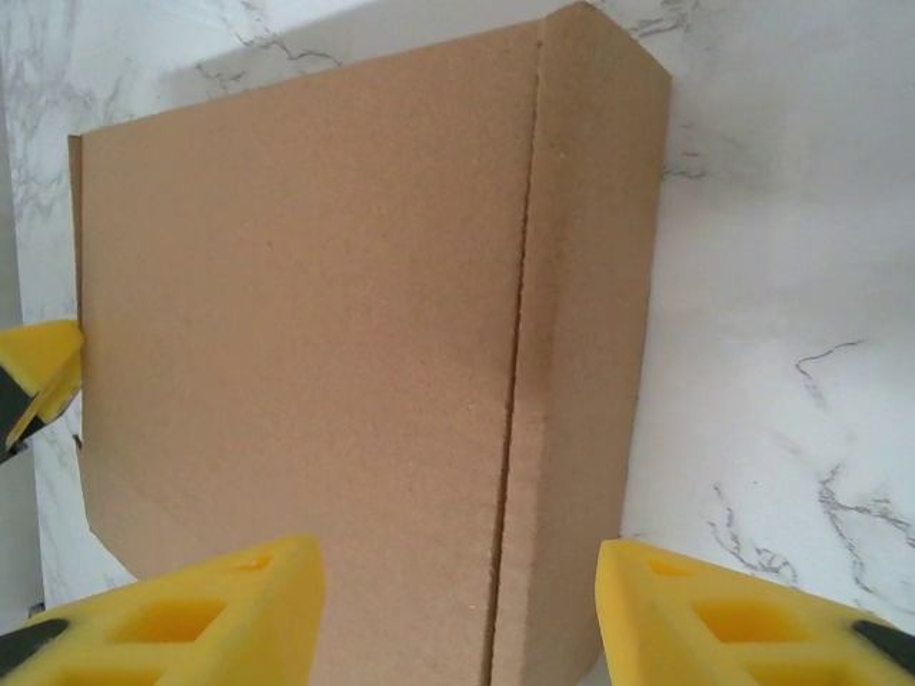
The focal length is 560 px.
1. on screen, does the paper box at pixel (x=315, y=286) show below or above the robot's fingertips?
Above
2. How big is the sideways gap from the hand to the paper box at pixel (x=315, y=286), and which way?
Left 1.6 inches
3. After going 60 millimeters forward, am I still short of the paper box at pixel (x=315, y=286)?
Yes
